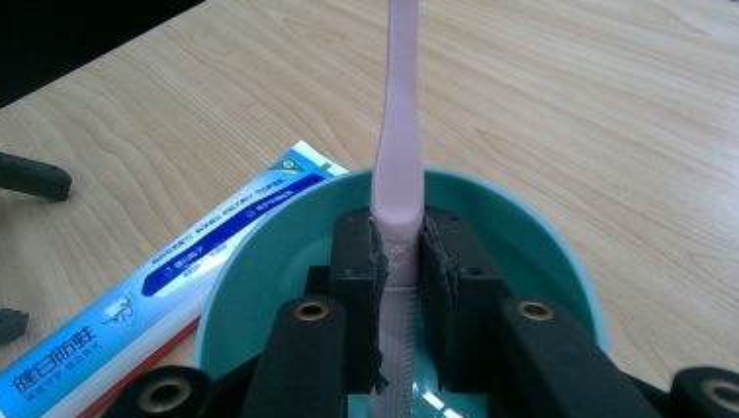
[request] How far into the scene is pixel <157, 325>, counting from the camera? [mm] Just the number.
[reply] 183
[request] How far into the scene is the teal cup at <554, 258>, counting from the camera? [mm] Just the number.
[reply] 103
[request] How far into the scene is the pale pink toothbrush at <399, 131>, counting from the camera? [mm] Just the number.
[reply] 96
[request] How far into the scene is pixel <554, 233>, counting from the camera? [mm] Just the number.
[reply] 100
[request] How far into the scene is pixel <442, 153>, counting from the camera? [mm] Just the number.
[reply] 254
